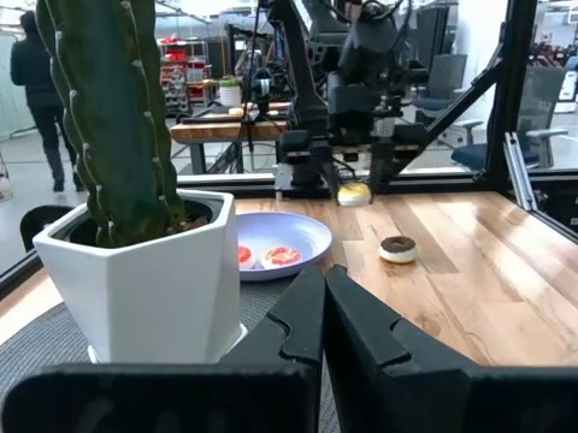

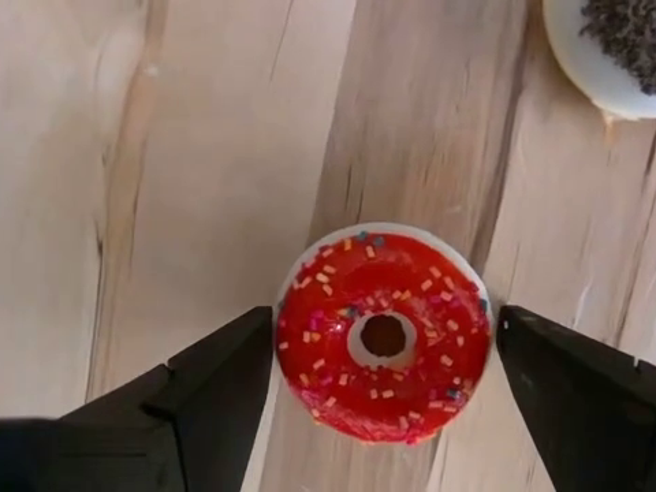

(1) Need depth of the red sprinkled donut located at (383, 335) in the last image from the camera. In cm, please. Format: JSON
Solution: {"result_cm": 10.2}
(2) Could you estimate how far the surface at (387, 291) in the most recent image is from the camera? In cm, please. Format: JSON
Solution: {"result_cm": 9.7}
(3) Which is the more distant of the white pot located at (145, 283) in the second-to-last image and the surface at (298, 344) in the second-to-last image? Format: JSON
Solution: {"result": "white pot located at (145, 283) in the second-to-last image"}
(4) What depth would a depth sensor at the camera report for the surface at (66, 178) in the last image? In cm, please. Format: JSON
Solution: {"result_cm": 12.4}
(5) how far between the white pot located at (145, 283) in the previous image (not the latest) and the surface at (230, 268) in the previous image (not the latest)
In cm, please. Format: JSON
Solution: {"result_cm": 7.2}
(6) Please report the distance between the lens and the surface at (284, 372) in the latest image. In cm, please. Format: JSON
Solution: {"result_cm": 10.5}
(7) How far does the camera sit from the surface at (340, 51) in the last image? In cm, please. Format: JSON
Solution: {"result_cm": 11.0}
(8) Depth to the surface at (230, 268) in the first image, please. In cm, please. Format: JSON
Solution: {"result_cm": 30.1}
